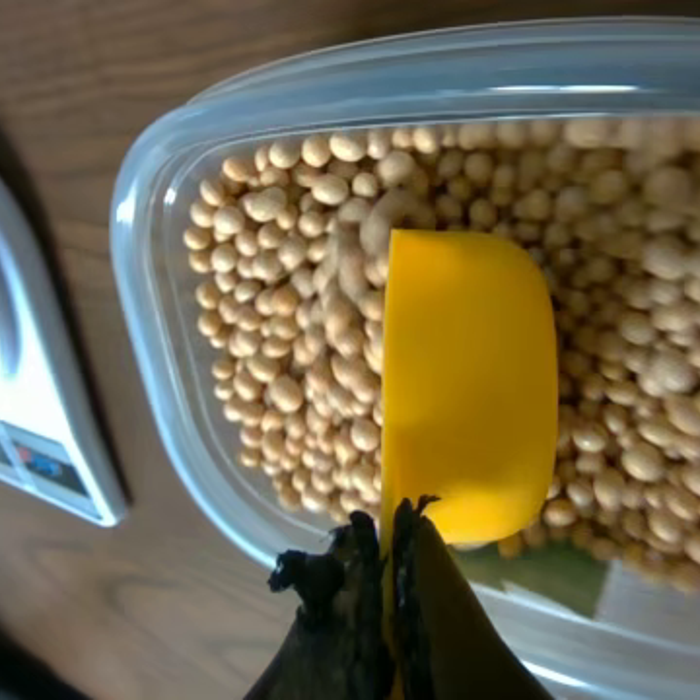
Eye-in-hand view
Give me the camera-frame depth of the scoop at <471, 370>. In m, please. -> Approx. 0.114 m.
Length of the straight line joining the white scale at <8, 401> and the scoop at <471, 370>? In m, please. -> Approx. 0.297 m.
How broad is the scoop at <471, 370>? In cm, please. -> Approx. 3.2 cm.
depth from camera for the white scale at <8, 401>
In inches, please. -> Approx. 12.9 in.
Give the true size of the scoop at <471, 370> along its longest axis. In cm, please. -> Approx. 5.9 cm.
